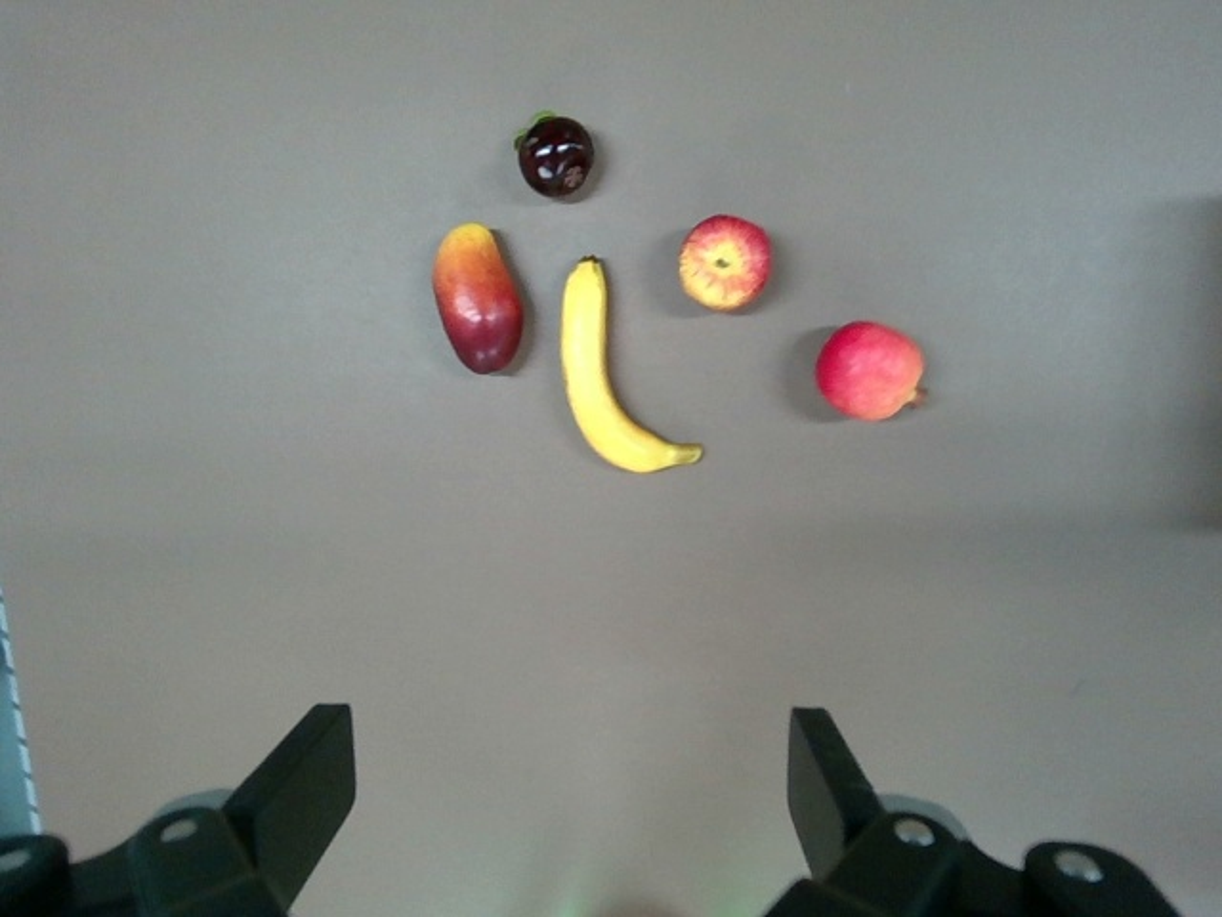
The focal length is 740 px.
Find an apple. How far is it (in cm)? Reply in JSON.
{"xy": [728, 249], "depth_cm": 55.2}
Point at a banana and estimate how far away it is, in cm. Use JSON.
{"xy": [613, 434], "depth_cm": 61.7}
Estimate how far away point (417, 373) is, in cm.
66.5
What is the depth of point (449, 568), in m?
0.693
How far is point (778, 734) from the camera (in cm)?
68.3
